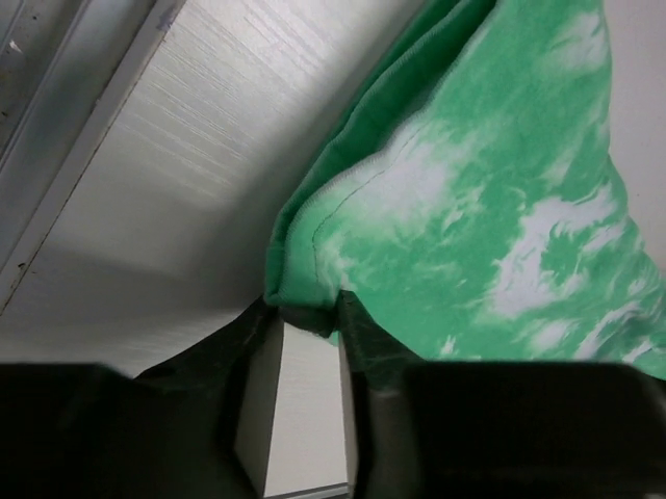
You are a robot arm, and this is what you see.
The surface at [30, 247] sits 9.6 cm from the camera.
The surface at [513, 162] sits 15.7 cm from the camera.
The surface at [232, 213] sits 12.0 cm from the camera.
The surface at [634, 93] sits 20.1 cm from the camera.
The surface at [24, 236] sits 9.4 cm from the camera.
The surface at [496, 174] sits 15.8 cm from the camera.
